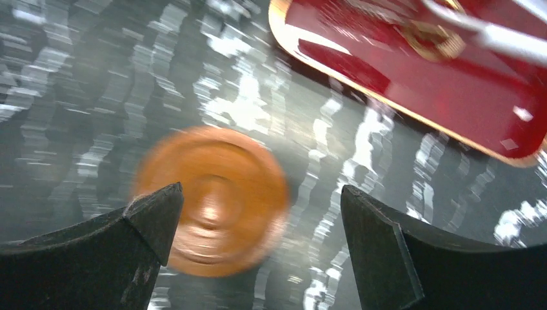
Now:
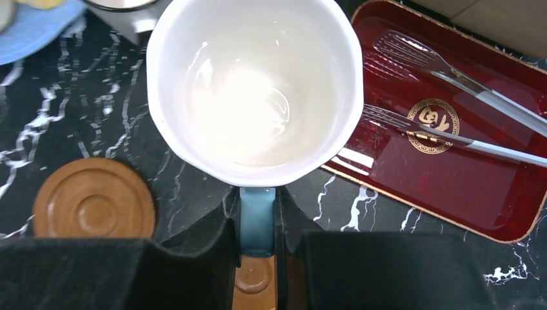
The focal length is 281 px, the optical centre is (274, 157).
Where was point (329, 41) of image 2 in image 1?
out of view
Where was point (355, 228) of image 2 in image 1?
[368, 168]
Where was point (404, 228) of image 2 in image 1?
[427, 164]
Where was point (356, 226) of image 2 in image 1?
[369, 165]
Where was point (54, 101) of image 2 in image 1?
out of view
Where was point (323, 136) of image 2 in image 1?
moved
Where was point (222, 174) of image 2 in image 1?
moved
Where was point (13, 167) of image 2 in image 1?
out of view
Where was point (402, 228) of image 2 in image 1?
[422, 164]
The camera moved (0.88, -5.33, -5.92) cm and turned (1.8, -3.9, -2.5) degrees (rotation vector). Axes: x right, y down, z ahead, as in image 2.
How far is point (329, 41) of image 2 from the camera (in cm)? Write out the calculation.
In image 1: out of view, so can't triangulate
Estimated depth ≈ 10.5 cm
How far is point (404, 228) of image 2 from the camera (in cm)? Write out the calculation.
In image 1: (427, 164)
Lens distortion: small
Corrected for the turn = (427, 164) rotated by (-1.8, 3.9, 2.5) degrees = (452, 181)
Disparity in x = 452 - 404 = 48 px
Pixels from centre = 452 - 274 = 178 px
Depth = (focal length · move right - pixels from centre · move ahead) / disparity = (281 · 0.88 - 178 · (-5.92)) / 48 = (247.28 - (-1053.76)) / 48 = 1301.04 / 48 = 27.1 cm
